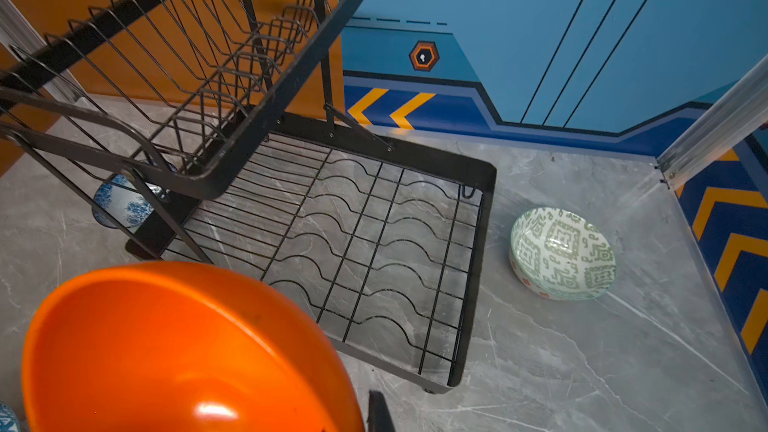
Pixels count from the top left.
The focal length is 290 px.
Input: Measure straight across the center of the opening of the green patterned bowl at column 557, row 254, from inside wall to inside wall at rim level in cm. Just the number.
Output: 10.9
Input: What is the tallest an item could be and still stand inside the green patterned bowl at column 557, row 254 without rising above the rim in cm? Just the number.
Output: 4.5
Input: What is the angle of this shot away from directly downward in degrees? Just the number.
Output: 36
